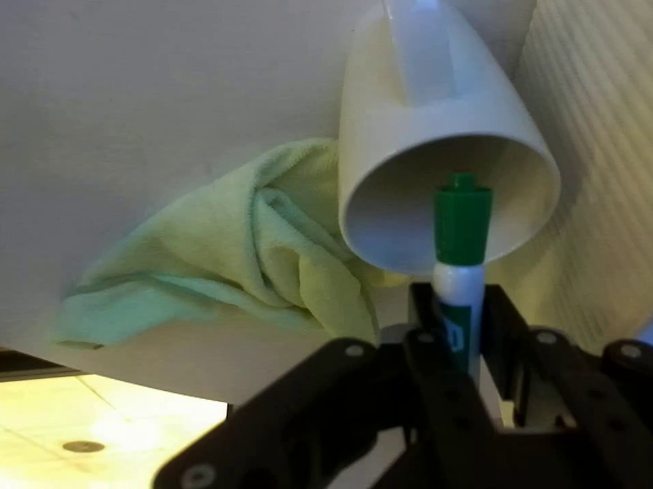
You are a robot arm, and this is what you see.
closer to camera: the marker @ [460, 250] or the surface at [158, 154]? the marker @ [460, 250]
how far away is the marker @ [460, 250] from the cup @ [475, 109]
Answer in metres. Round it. 0.05 metres
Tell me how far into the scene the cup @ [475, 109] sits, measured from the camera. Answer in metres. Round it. 0.16 metres
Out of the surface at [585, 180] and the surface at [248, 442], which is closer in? the surface at [248, 442]
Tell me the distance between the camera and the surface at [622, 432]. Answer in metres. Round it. 0.08 metres
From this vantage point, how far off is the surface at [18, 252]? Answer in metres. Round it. 0.37 metres
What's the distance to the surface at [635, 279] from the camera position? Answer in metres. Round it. 0.14 metres
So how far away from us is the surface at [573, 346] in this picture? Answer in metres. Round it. 0.12 metres
